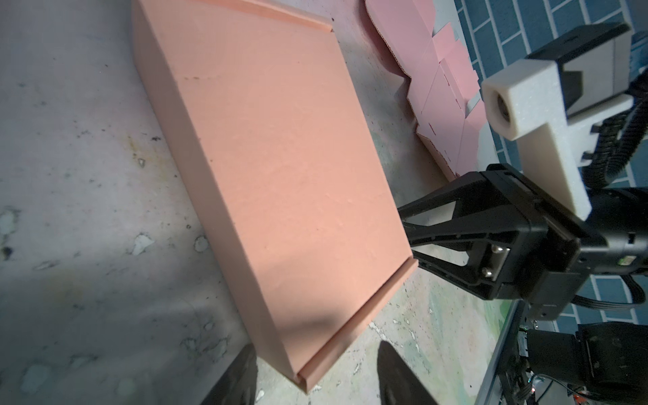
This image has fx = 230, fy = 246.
From the wrist camera, does the brown cardboard box at (241, 68) show up left or right of the gripper?
Left

Which vertical adjustment, up or down in the camera picture, aims the jaws straight at the brown cardboard box at (241, 68)?
Up

From the tips of the fingers, how far forward along the approach axis is the brown cardboard box at (241, 68)? Measure in centimetres.
~5 centimetres

